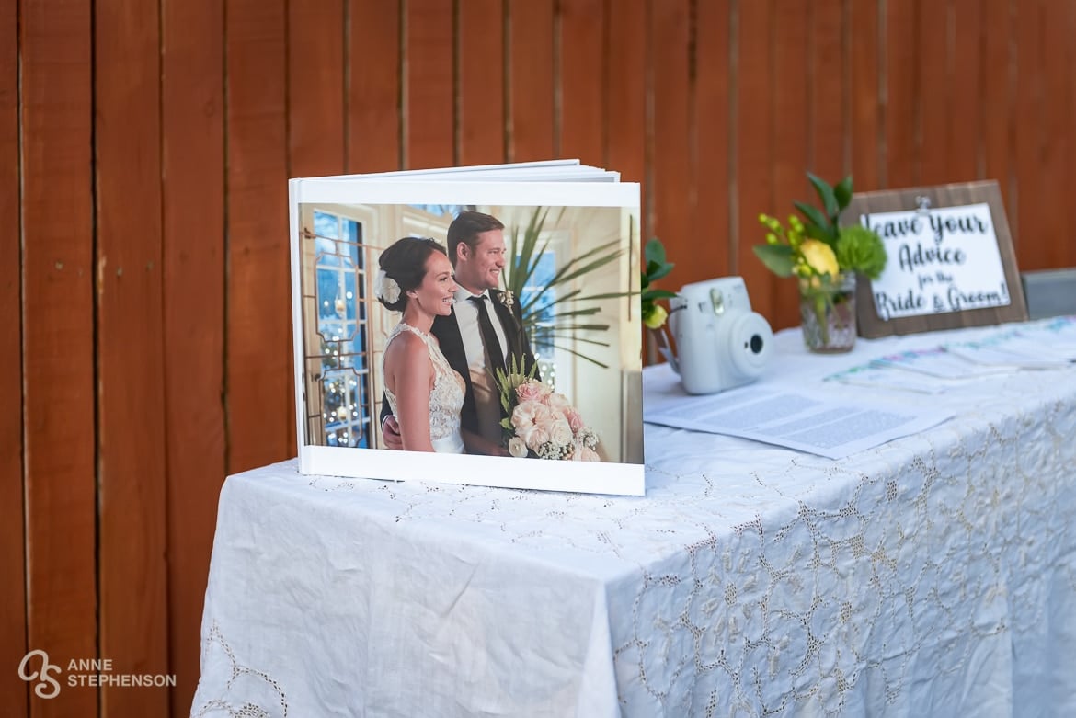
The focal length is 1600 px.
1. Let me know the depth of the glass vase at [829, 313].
1859 mm, roughly.
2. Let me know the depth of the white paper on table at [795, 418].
1506 mm, roughly.
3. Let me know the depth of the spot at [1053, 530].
1568 mm, roughly.
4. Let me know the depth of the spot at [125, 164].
1585 mm, roughly.
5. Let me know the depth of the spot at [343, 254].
1257 mm, roughly.
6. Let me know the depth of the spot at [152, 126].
1598 mm, roughly.
